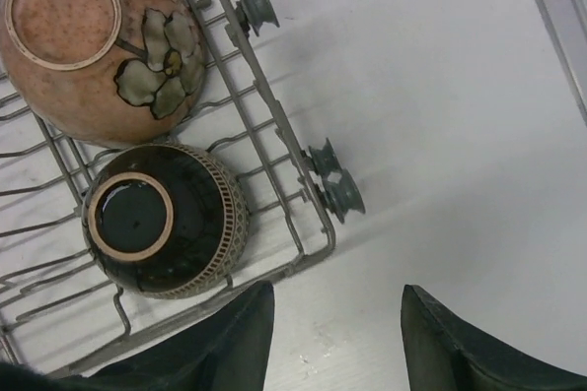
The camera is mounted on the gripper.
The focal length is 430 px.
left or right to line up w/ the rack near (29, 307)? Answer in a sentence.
To reach the rack near (29, 307), the hand has to go left.
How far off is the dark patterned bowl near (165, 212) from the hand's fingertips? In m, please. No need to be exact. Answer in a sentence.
The distance from the fingertips to the dark patterned bowl near (165, 212) is 0.15 m.
